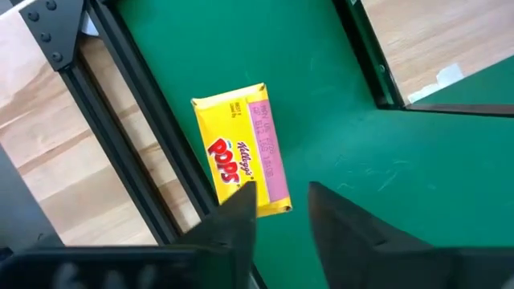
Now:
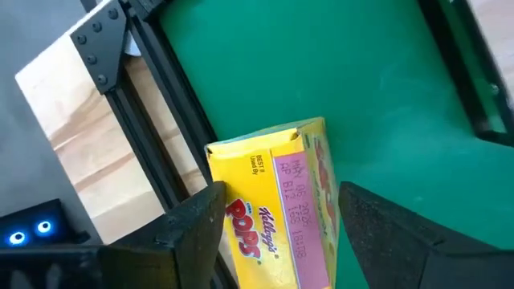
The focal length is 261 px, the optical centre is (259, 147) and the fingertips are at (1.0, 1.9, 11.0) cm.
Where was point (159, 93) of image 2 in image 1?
[117, 72]
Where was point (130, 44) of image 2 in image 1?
[87, 24]
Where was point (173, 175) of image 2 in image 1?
[131, 151]
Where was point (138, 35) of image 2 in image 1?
[96, 16]
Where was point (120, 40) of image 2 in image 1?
[76, 19]
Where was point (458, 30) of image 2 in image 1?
[360, 26]
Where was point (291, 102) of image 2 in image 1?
[240, 80]
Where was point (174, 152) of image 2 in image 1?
[131, 129]
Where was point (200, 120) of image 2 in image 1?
[158, 97]
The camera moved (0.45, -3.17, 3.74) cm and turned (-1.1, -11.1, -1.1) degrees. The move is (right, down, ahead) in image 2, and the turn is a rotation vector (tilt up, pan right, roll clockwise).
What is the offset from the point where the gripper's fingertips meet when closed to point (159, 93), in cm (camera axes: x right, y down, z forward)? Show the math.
Same point in image 1: (117, 72)
Lens distortion: small
Corrected for the turn = (117, 72) rotated by (1.1, 11.1, 1.1) degrees = (178, 71)
Shift in y = 71 - 93 = -22 px
Pixels from centre = 71 - 147 = -76 px
Depth = (focal length × move down - pixels from centre × move ahead) / shift = (261 × (-3.17) - (-76) × 3.74) / (-22) = (-827.37 - (-284.24)) / (-22) = -543.13 / (-22) = 24.7 cm
Right of the camera = (x - centre x) × depth / focal length = (159 - 259) × 24.7 / 261 = -9.5 cm
Down from the camera = (y - centre y) × depth / focal length = (93 - 147) × 24.7 / 261 = -5.1 cm
From the fingertips = (right, down, depth) - fingertips = (-9.5, -5.1, 24.7) - (1.0, 1.9, 11.0) = (-10.5, -7.0, 13.7) cm
Would closing now pinch that exact spot? no
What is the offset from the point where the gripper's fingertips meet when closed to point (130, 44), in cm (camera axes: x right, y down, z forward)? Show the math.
Same point in image 1: (87, 24)
Lens distortion: small
Corrected for the turn = (87, 24) rotated by (1.1, 11.1, 1.1) degrees = (153, 28)
Shift in x = 153 - 130 = 23 px
Pixels from centre = 153 - 259 = -106 px
Depth = (focal length × move right - pixels from centre × move ahead) / shift = (261 × 0.45 - (-106) × 3.74) / 23 = (117.45 - (-396.44)) / 23 = 513.89 / 23 = 22.3 cm
Right of the camera = (x - centre x) × depth / focal length = (130 - 259) × 22.3 / 261 = -11.0 cm
Down from the camera = (y - centre y) × depth / focal length = (44 - 147) × 22.3 / 261 = -8.8 cm
From the fingertips = (right, down, depth) - fingertips = (-11.0, -8.8, 22.3) - (1.0, 1.9, 11.0) = (-12.0, -10.7, 11.3) cm
Would closing now pinch that exact spot? no
